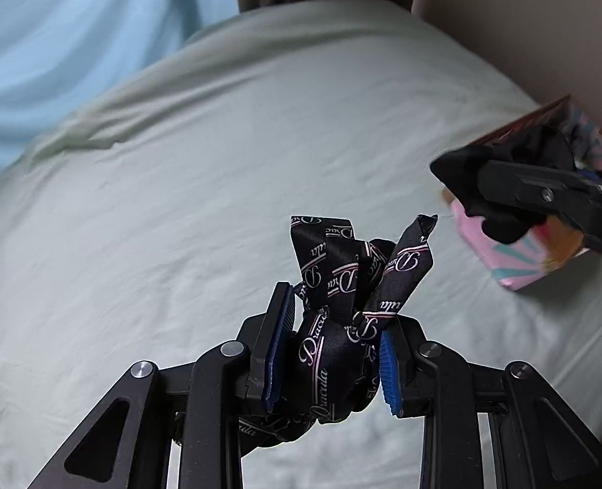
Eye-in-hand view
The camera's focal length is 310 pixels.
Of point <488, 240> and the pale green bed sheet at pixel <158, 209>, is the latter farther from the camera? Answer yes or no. Yes.
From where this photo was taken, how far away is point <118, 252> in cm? 34.6
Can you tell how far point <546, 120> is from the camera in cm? 29.9
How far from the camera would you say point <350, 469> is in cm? 24.2
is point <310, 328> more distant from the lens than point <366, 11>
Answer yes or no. No.
